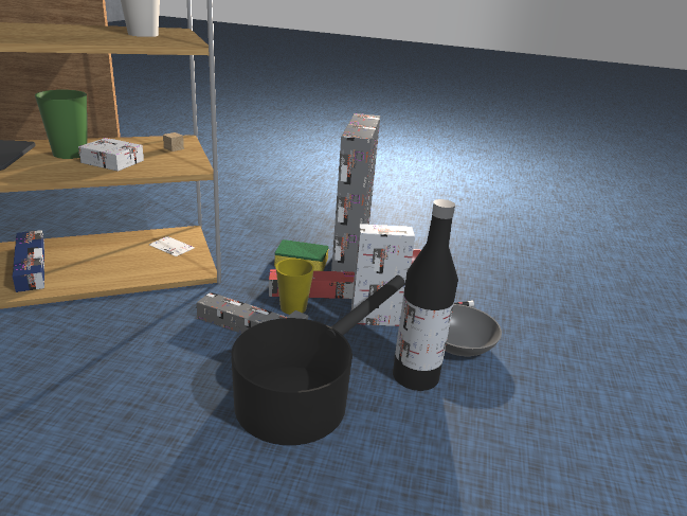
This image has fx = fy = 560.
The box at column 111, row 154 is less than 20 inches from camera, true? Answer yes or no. No
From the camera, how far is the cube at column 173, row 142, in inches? 43.7 inches
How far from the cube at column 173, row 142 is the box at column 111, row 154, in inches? 5.9 inches
